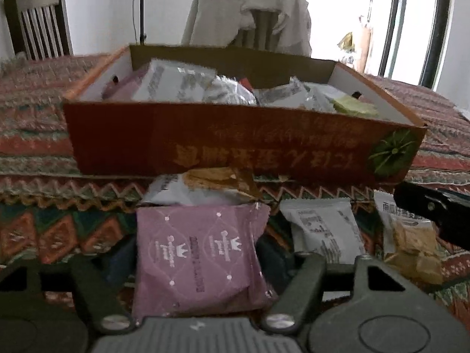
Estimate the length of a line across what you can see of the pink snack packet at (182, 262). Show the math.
Physical span ≈ 5.7 cm
Edges: (136, 264), (257, 259)
Apparent span = √((257 - 136)² + (264 - 259)²) = 121 px
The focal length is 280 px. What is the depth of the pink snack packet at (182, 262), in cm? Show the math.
Depth = focal length · physical span / apparent span = 280 · 5.7 / 121 = 13.2 cm
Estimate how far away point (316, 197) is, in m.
0.223
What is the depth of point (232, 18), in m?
1.045
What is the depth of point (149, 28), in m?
1.675
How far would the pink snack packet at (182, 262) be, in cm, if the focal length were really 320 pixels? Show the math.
Depth = focal length · physical span / apparent span = 320 · 5.7 / 121 = 15.1 cm
